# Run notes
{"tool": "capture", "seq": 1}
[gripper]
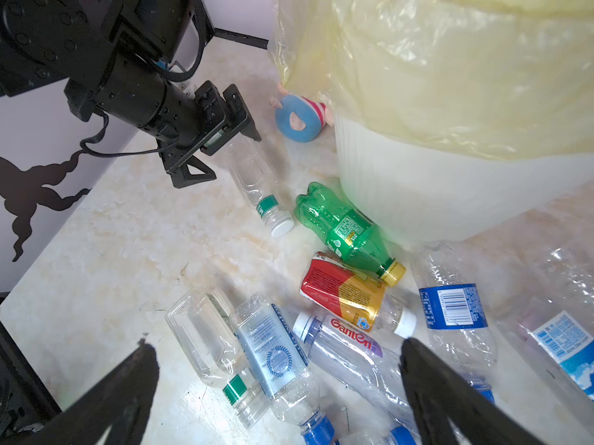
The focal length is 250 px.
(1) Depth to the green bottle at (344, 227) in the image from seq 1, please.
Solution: 31.9 centimetres
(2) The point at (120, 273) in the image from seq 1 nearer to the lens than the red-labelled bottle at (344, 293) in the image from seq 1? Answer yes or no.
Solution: No
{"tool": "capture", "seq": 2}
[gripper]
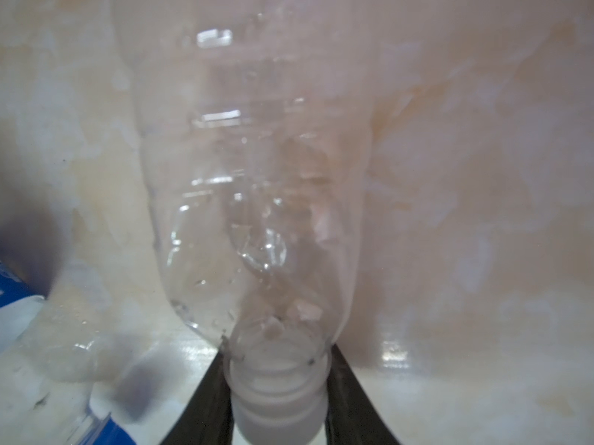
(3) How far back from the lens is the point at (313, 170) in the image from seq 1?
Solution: 42.1 centimetres
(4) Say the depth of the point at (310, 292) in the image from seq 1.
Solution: 30.6 centimetres
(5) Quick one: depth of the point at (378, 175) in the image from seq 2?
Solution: 8.8 centimetres
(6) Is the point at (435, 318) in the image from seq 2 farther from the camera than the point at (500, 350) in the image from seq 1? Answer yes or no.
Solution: No
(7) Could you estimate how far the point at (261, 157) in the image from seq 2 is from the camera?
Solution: 8.8 centimetres
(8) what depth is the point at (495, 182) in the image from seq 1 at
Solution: 17.0 centimetres
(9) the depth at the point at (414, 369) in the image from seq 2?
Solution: 10.1 centimetres
